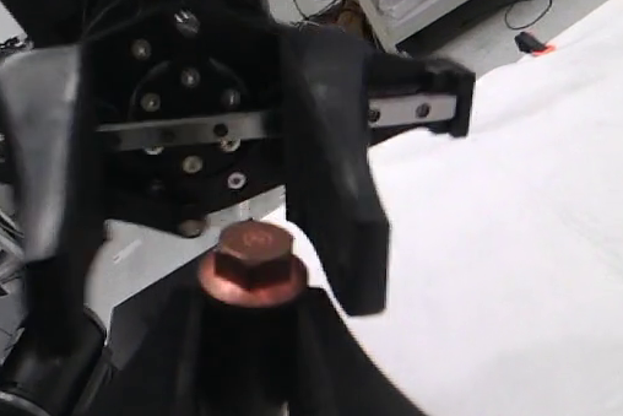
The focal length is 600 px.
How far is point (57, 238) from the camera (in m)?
0.111
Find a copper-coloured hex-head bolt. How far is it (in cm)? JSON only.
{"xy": [253, 270], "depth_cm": 10.2}
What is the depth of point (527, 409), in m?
0.370
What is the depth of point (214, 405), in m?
0.110
